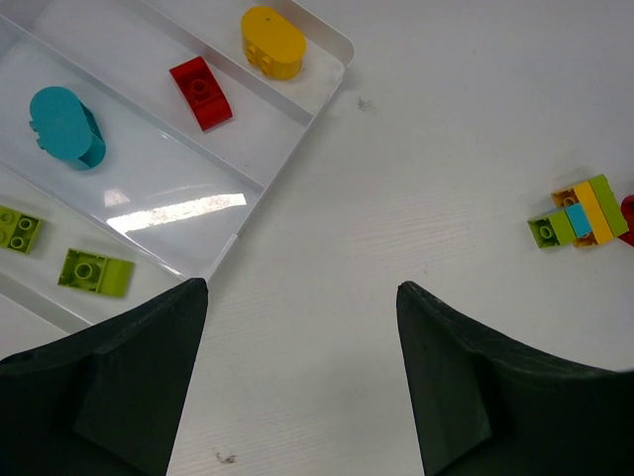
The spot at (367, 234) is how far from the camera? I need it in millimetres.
The camera is 376 millimetres from the spot at (367, 234).

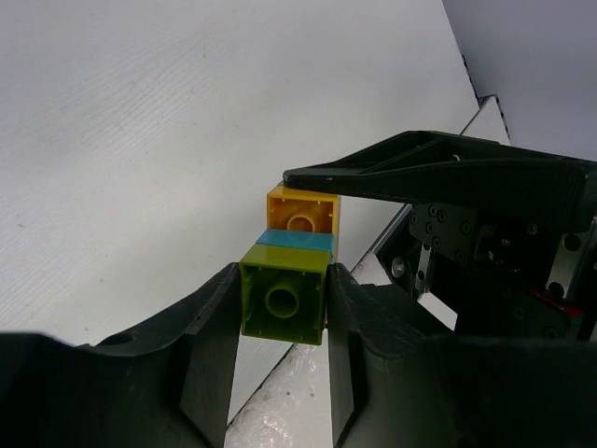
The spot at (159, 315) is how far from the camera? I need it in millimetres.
The camera is 92 millimetres from the spot at (159, 315).

